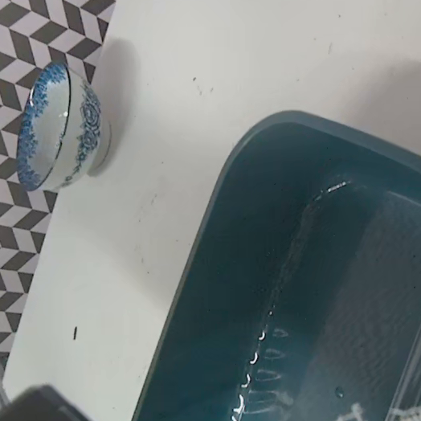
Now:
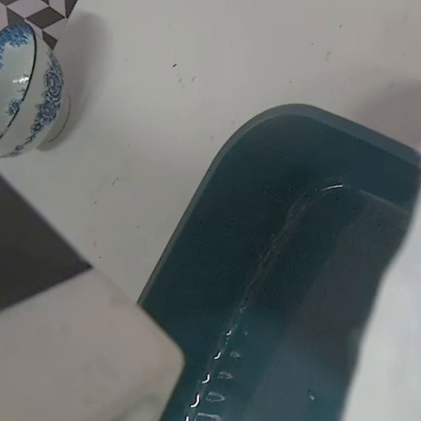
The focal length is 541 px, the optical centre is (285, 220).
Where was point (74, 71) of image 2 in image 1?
[111, 97]
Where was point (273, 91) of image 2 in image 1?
[277, 89]
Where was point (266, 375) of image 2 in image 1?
[298, 375]
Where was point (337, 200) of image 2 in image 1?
[350, 195]
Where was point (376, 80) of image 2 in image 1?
[378, 67]
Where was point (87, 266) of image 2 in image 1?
moved
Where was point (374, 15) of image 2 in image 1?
out of view
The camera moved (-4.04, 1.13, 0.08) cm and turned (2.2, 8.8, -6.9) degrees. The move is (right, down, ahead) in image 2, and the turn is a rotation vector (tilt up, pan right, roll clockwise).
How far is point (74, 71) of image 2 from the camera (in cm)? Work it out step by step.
Same point in image 1: (111, 97)
Lens distortion: small, but non-square pixels can throw off triangulation
Depth ≈ 52.7 cm
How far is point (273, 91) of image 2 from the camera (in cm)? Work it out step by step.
Same point in image 1: (277, 89)
Lens distortion: small, but non-square pixels can throw off triangulation
Depth ≈ 37.0 cm
